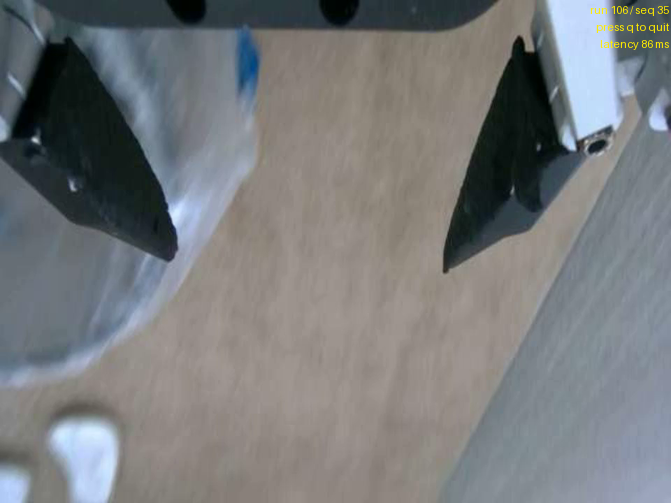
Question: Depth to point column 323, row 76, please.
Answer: Around 38.5 centimetres.

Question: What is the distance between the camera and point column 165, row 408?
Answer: Around 57.0 centimetres.

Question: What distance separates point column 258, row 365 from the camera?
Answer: Around 57.0 centimetres.

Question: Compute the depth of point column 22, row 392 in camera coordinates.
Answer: Around 48.8 centimetres.

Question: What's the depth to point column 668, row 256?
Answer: Around 68.0 centimetres.

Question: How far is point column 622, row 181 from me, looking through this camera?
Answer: Around 55.7 centimetres.

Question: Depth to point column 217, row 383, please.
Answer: Around 57.0 centimetres.

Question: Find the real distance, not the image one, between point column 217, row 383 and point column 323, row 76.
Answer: Around 41.0 centimetres.

